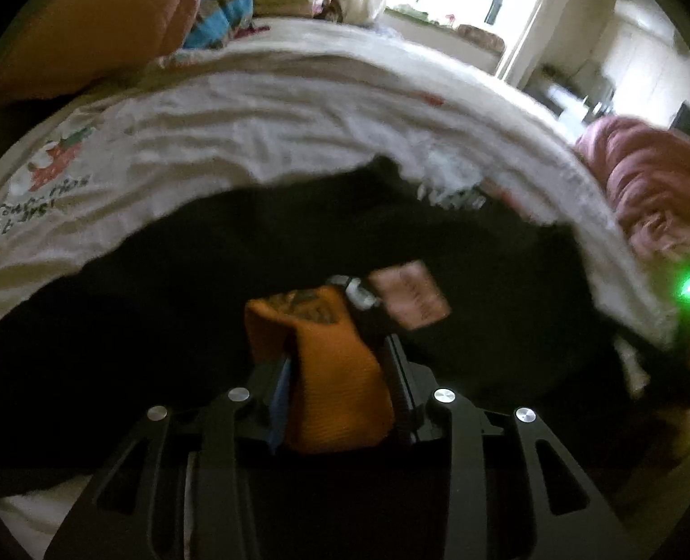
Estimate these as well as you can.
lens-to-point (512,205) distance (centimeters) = 29.9
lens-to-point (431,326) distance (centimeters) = 16.5
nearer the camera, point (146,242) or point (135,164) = point (146,242)
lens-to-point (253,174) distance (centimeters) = 21.4
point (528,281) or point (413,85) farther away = point (413,85)
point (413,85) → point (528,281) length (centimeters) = 43.6
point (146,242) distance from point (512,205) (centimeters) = 38.3
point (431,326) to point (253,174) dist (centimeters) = 18.3
